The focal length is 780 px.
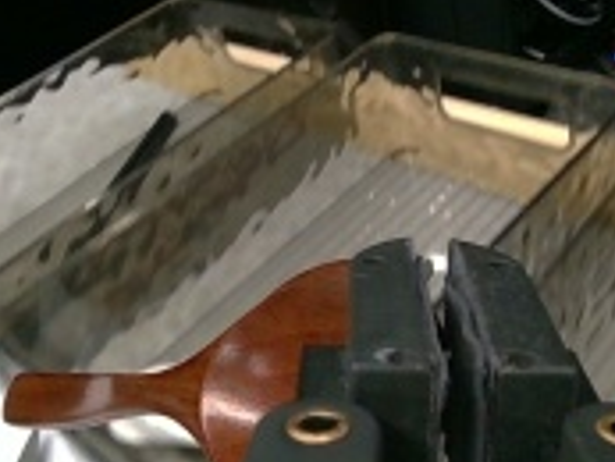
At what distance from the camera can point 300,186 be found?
0.43 meters

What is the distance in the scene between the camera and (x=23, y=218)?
1.682ft

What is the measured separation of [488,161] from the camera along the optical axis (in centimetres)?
42.5

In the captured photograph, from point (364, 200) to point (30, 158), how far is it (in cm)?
22.1

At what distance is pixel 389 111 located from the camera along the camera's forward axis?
45.4 cm

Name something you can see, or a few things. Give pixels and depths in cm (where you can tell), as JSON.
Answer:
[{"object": "spoon", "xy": [204, 382]}, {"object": "bin walls", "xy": [591, 147], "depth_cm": 31.8}]

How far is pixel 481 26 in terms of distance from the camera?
1.44 meters

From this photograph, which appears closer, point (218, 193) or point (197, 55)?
point (218, 193)

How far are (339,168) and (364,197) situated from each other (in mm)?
22

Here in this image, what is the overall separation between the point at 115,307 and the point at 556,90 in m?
0.24

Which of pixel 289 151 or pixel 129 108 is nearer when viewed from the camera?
pixel 289 151

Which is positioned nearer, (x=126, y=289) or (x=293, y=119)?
(x=126, y=289)

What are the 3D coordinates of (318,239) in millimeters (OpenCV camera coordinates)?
(7, 5, 427)

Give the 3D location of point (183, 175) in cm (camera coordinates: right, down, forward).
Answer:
(-6.3, -2.8, 39.9)

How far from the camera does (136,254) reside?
379 mm

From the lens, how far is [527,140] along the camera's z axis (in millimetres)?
404

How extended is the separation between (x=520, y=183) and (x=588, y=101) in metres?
0.07

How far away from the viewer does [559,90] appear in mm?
369
